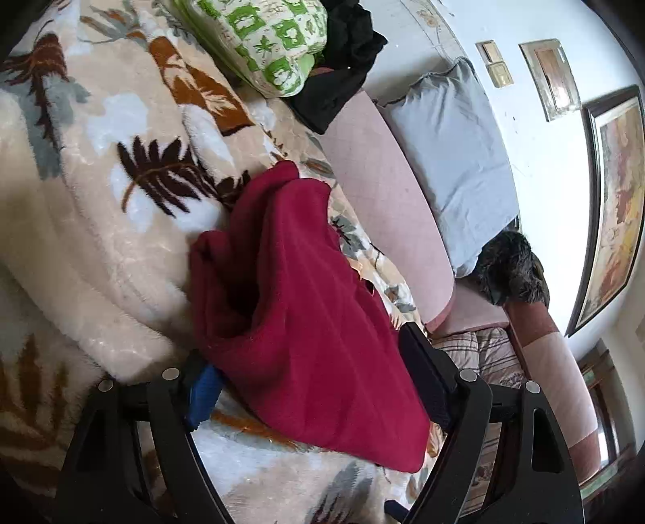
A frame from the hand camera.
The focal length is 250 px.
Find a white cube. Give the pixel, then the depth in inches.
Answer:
not found
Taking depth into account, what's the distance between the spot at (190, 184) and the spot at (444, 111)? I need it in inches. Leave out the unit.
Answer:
25.0
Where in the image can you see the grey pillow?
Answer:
(451, 153)
